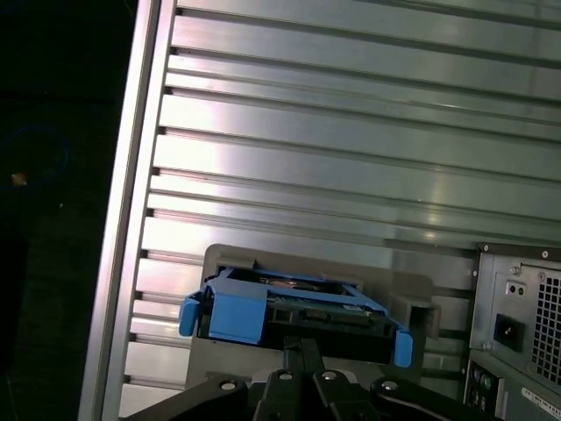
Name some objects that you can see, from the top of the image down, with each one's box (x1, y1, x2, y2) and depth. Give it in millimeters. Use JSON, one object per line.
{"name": "gray metal computer case", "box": [465, 244, 561, 421], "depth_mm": 275}
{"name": "blue hard drive caddy", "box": [180, 268, 413, 367], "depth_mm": 172}

